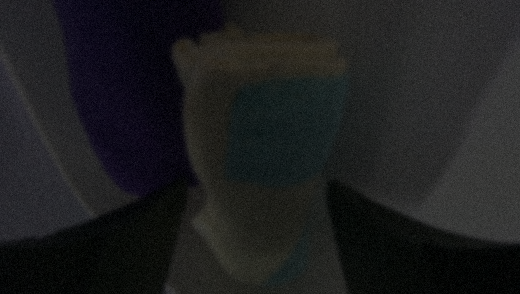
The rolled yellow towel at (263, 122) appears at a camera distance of 8.9 cm.
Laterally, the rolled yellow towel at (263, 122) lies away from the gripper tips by 0.4 cm right.
